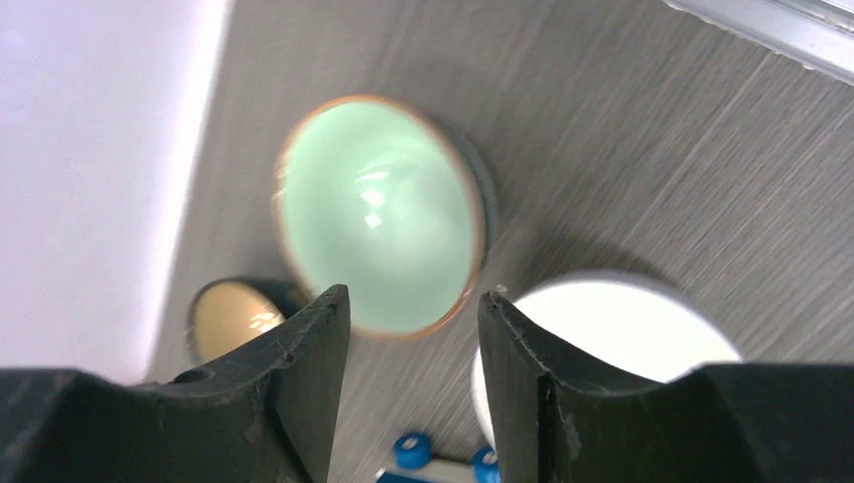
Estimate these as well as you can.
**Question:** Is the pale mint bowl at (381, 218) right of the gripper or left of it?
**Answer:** Left.

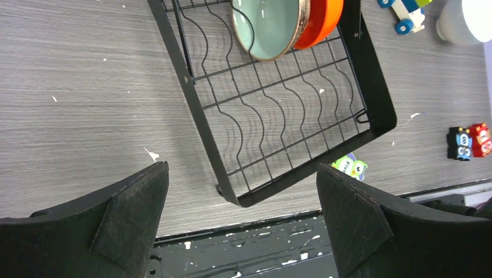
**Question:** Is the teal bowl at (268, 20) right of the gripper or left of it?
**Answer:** Right.

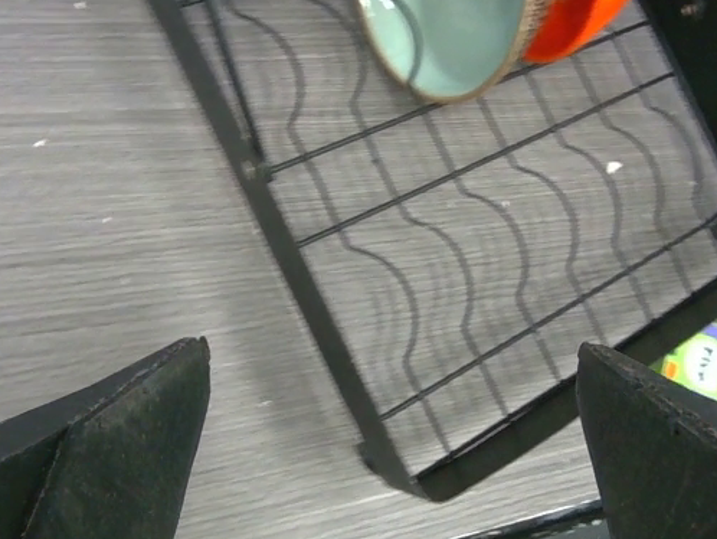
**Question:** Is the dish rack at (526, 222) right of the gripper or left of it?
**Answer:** Right.

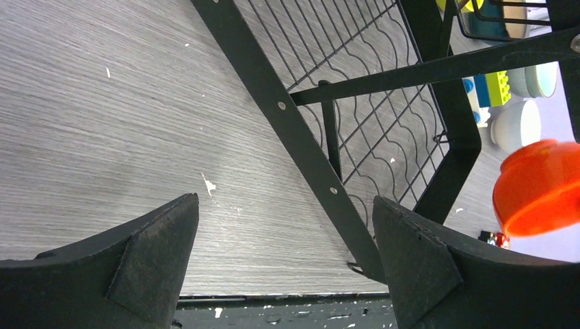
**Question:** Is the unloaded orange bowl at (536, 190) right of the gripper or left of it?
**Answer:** Right.

